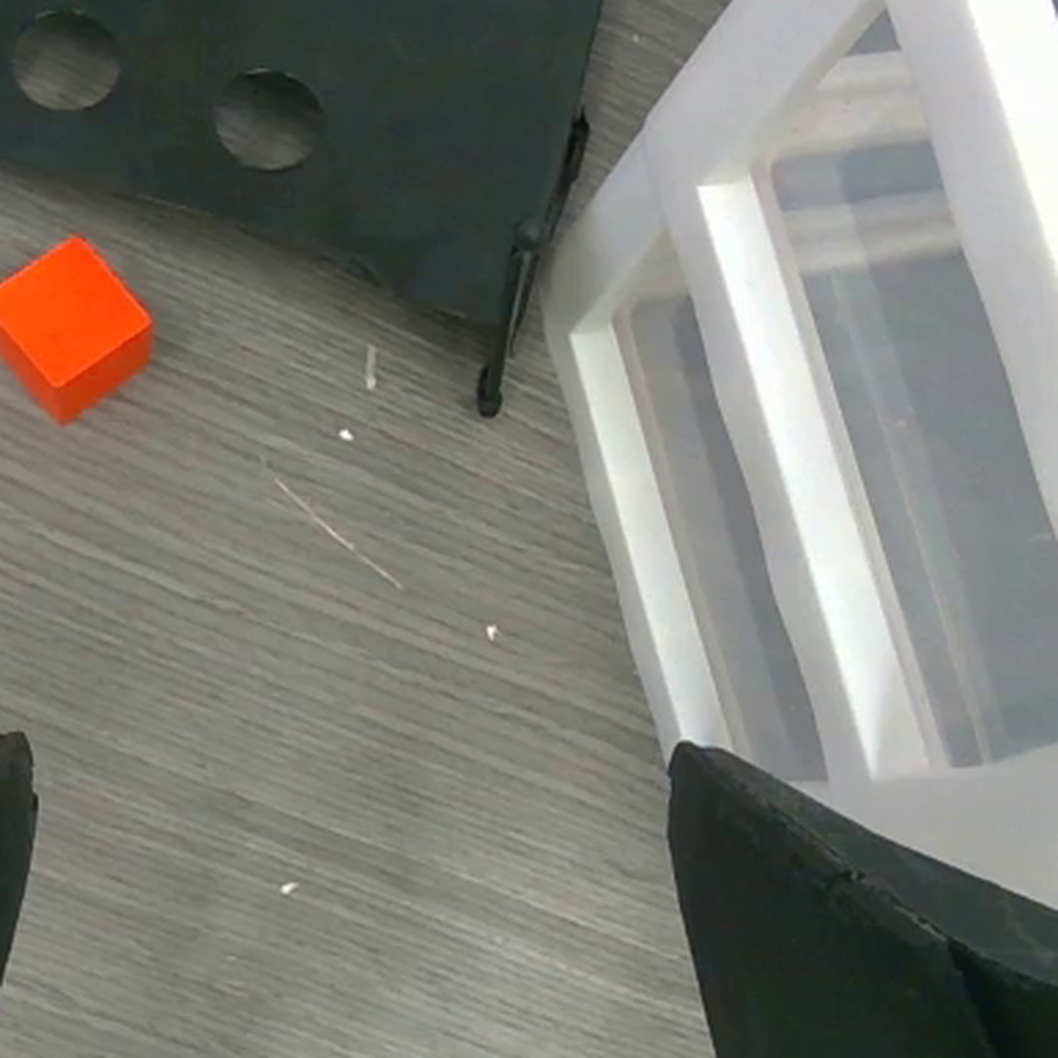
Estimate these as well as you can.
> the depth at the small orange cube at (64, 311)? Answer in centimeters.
About 23.8 centimeters.
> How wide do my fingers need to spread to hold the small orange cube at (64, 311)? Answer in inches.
1.1 inches wide.
